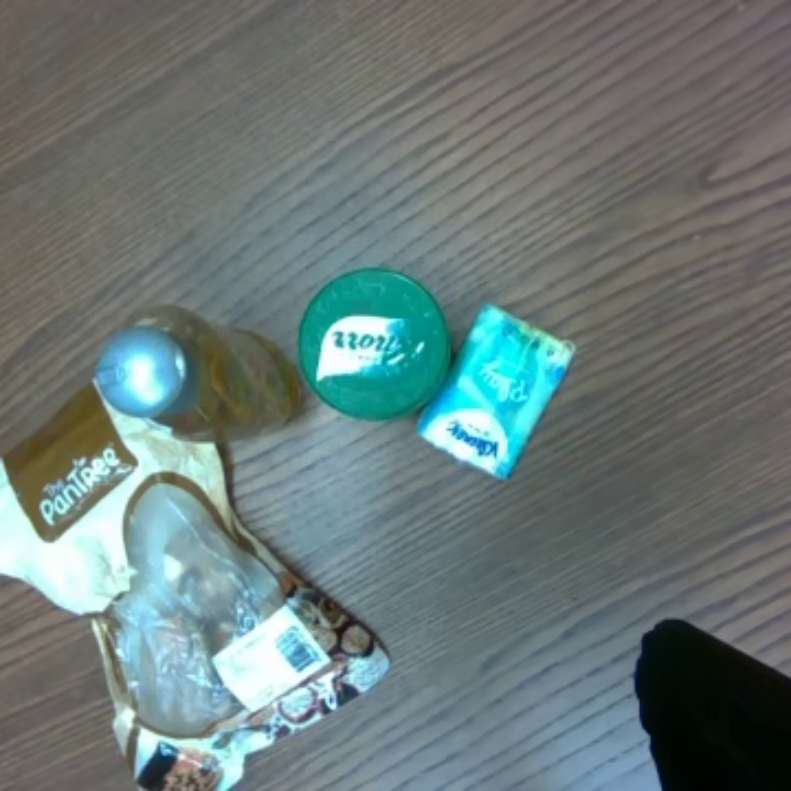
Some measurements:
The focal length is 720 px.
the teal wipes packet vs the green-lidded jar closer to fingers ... The green-lidded jar
